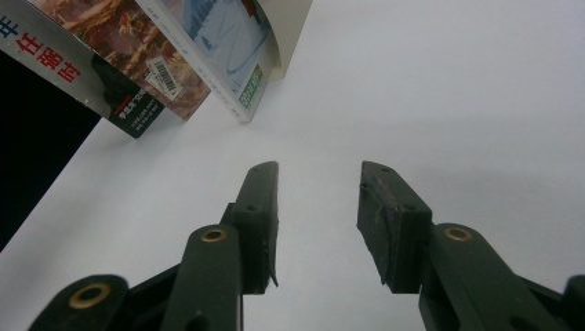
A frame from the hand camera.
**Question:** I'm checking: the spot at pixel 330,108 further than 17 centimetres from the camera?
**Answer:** yes

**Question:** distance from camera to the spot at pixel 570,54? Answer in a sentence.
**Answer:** The z-distance from the camera to the spot at pixel 570,54 is 18.0 centimetres.

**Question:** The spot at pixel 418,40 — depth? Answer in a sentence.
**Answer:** The spot at pixel 418,40 appears at a camera distance of 24.5 centimetres.

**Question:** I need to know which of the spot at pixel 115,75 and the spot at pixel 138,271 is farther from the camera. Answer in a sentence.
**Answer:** Of the two, the spot at pixel 115,75 and the spot at pixel 138,271, the farther is the spot at pixel 115,75.

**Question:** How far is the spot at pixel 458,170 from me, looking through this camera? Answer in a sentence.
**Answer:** From the lens, the spot at pixel 458,170 is about 17.4 centimetres away.

